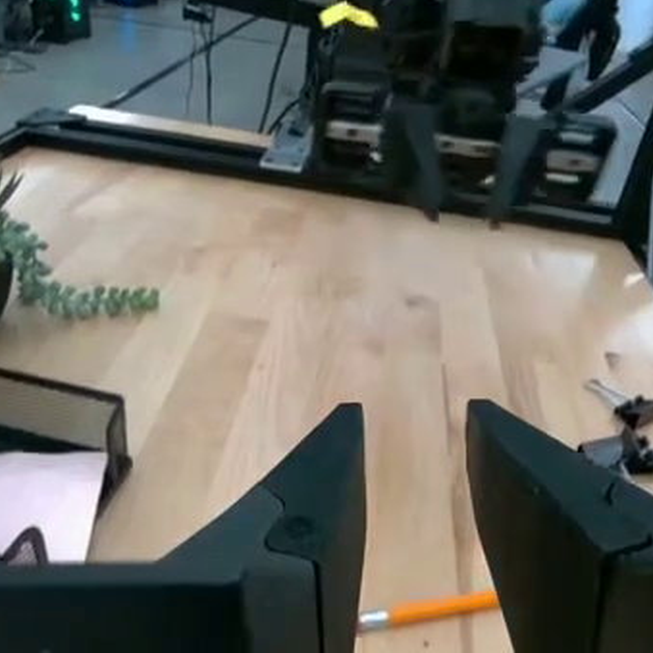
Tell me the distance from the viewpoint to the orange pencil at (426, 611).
30.2 cm
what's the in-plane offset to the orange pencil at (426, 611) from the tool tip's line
right by 2.6 cm, down by 18.5 cm
